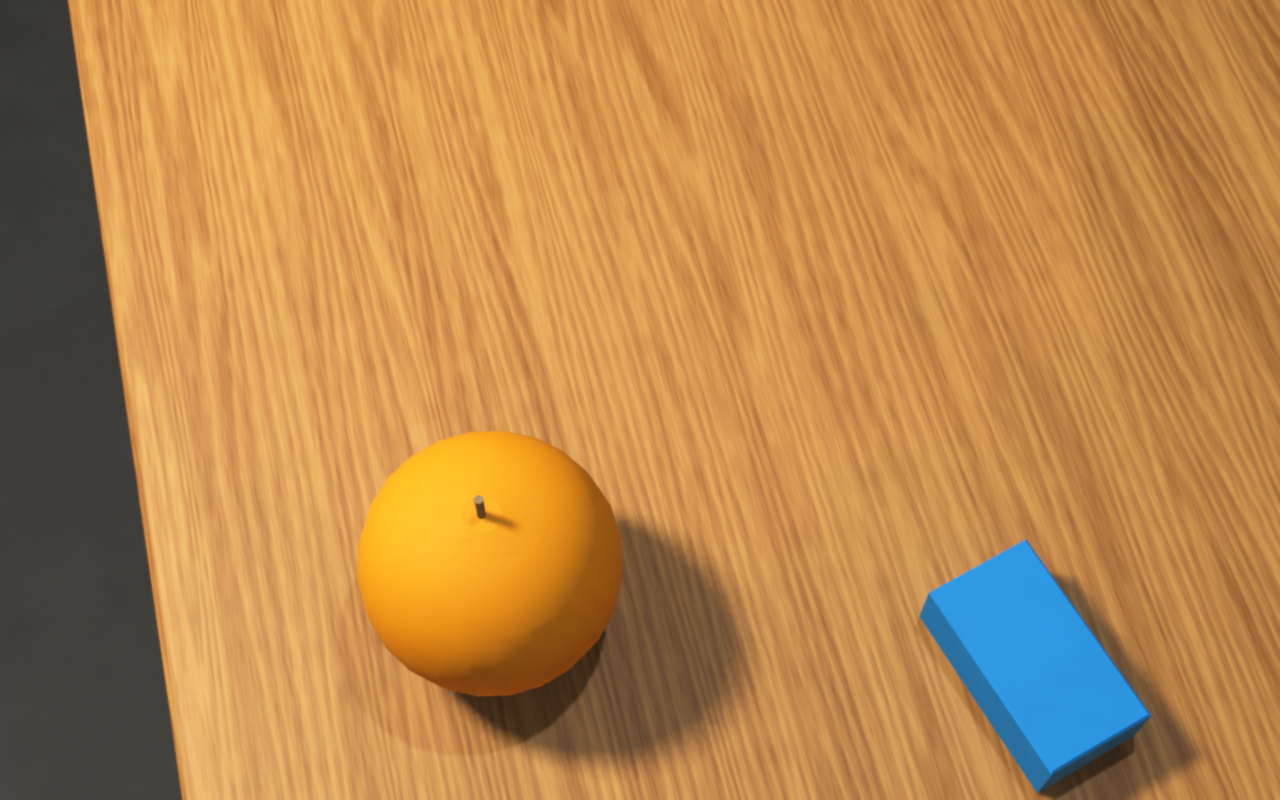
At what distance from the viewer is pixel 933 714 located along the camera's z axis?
52.9 centimetres

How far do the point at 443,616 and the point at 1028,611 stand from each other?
169 mm

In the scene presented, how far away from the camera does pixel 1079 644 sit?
0.52m

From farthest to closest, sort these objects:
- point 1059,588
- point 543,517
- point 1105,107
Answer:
point 1105,107 > point 1059,588 > point 543,517

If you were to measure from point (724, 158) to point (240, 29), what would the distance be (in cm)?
17.9

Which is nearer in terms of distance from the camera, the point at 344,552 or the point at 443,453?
the point at 443,453

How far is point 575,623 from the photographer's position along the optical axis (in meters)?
0.49

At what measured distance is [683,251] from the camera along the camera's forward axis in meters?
0.60

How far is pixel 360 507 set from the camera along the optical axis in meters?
0.56

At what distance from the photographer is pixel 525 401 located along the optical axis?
0.57 metres

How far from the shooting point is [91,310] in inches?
53.04

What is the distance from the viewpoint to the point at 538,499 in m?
0.49

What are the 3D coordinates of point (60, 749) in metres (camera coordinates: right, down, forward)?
(-0.384, 0.232, 1.197)

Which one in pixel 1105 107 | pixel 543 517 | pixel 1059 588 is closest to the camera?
pixel 543 517

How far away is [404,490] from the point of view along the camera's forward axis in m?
0.49

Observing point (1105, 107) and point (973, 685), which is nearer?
point (973, 685)

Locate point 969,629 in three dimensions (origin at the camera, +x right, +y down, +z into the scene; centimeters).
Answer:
(9.5, 6.6, 51.8)

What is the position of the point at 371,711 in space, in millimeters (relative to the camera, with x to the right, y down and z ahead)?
(-79, 91, 529)

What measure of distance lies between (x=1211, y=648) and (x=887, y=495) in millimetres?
106

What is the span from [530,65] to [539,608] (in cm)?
23.2

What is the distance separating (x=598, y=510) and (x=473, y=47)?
213 millimetres

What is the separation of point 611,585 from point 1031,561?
0.412 feet
